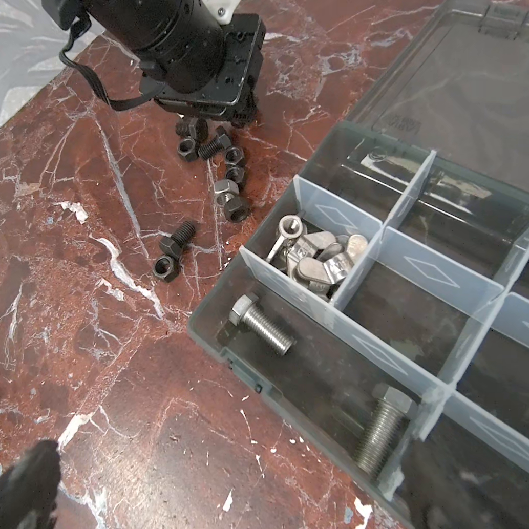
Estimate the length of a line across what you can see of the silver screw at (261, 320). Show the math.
True size: about 5.1 cm
Opposite edges: (235, 303), (294, 342)
Apparent size = sqrt((294 - 235)^2 + (342 - 303)^2) = 71 px
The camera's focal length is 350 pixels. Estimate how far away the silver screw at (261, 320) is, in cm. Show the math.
Depth = focal length * true size / apparent size = 350 * 5.1 / 71 = 25.1 cm
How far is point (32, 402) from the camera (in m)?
0.306
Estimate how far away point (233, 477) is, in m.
0.242
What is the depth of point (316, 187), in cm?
24.7
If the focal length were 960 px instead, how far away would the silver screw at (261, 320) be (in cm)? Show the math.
Depth = focal length * true size / apparent size = 960 * 5.1 / 71 = 69.0 cm
